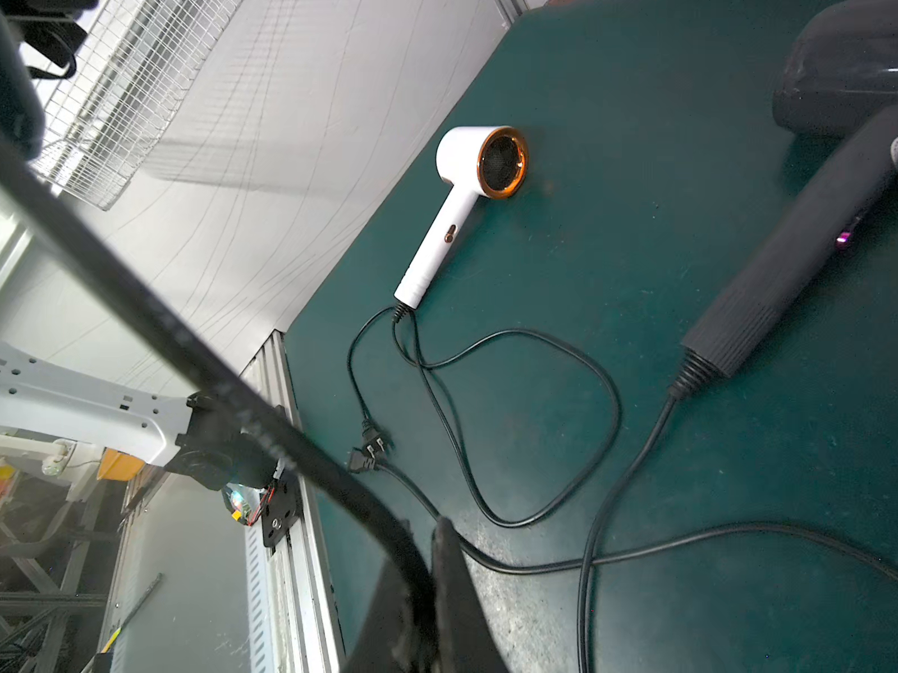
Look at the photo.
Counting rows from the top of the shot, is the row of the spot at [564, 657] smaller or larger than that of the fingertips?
The row number is larger for the spot at [564, 657].
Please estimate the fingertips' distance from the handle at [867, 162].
I'd put it at 33 centimeters.
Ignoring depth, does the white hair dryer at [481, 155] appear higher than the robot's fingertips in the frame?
Yes.
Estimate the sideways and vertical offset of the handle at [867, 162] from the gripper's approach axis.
It's 27 centimeters right and 7 centimeters up.
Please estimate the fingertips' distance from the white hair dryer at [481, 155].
I'd put it at 43 centimeters.
